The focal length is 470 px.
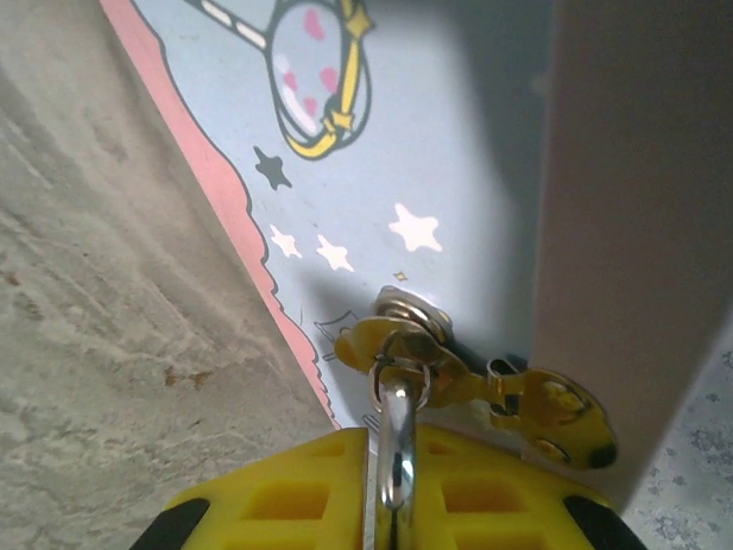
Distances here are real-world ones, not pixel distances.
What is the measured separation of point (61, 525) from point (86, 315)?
0.043 meters

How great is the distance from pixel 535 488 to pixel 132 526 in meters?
0.087

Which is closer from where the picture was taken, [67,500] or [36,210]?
[36,210]

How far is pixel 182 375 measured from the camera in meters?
0.098

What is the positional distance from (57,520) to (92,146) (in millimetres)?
69

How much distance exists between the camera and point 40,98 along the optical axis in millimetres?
63

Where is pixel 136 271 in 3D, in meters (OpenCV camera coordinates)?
(-0.040, -0.001, 0.082)

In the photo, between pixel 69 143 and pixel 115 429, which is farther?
pixel 115 429

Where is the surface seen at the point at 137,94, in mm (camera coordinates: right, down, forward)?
(-35, -28, 72)

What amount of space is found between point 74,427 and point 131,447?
0.014 meters

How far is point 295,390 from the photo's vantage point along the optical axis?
13.0cm

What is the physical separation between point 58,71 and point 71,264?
0.092ft

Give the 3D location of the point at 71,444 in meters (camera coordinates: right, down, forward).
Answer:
(-0.053, 0.031, 0.084)

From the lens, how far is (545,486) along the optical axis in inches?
2.52

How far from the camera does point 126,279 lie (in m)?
0.081

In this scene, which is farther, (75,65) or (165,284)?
(165,284)

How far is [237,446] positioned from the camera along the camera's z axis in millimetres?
119

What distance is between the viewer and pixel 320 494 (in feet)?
0.228

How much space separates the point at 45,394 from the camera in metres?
0.077

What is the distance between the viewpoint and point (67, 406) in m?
0.081
